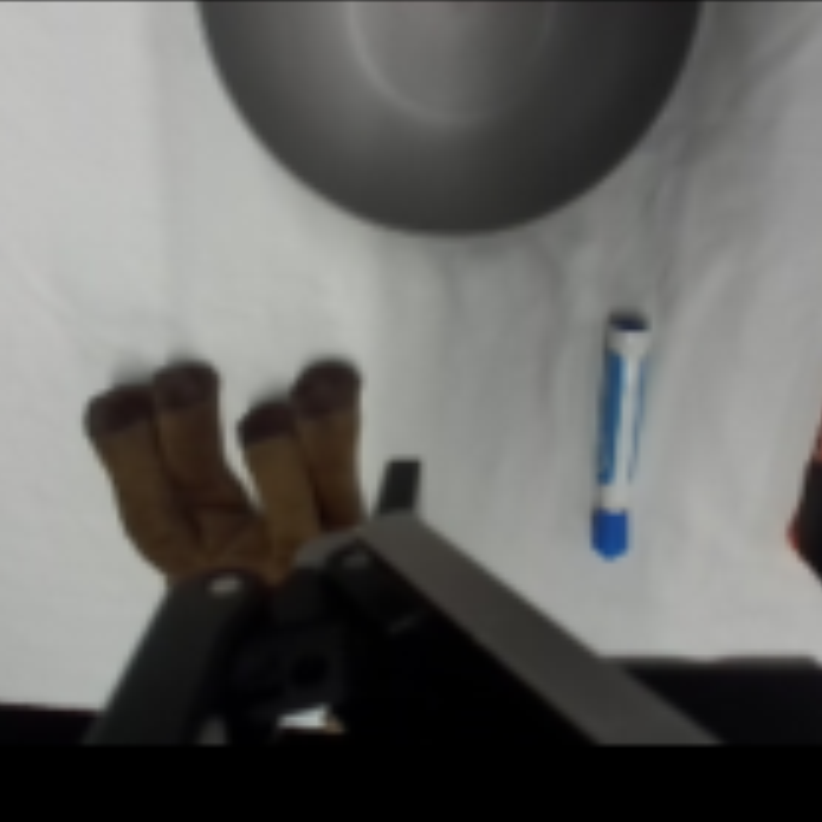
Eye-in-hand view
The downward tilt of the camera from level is 66 degrees.
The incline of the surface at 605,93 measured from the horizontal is 48 degrees.
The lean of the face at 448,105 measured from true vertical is 84 degrees.
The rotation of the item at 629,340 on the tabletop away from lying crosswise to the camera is 88 degrees.
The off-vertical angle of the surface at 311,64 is 40 degrees.
